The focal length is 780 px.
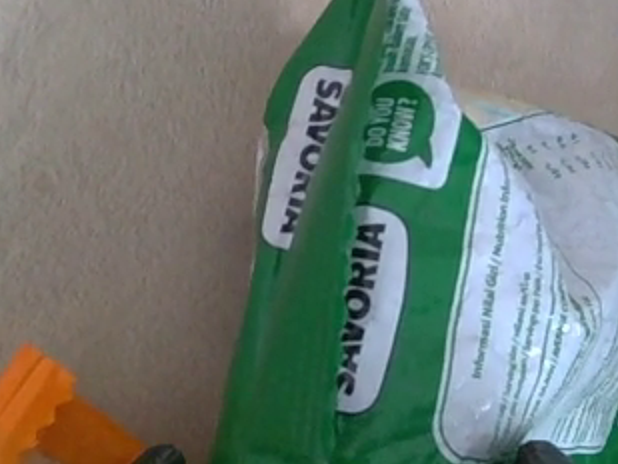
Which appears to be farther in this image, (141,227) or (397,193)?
(141,227)

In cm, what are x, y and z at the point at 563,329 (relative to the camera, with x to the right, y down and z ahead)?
(3.1, 1.2, 9.3)

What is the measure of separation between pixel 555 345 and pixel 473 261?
1.6 centimetres

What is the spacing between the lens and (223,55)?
11.6cm

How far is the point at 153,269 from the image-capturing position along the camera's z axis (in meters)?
0.111

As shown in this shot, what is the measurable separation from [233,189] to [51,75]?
0.099ft

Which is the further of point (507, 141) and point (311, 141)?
point (507, 141)

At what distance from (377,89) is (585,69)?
0.288 feet

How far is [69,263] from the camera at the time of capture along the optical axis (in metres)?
0.105

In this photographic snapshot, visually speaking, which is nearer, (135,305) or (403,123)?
(403,123)

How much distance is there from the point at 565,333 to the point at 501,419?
0.013 metres

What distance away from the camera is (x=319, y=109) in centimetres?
9.2

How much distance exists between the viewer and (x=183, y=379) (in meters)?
0.113

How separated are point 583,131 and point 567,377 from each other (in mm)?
45

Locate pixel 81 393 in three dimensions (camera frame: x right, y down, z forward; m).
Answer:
(-0.030, 0.021, 0.106)

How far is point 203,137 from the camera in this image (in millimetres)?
115

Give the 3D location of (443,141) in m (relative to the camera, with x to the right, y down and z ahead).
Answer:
(0.015, -0.010, 0.088)

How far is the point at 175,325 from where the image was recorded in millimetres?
113

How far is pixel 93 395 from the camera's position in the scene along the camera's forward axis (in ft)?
0.350

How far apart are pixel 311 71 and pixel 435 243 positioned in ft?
0.084

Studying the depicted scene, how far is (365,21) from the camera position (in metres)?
0.093
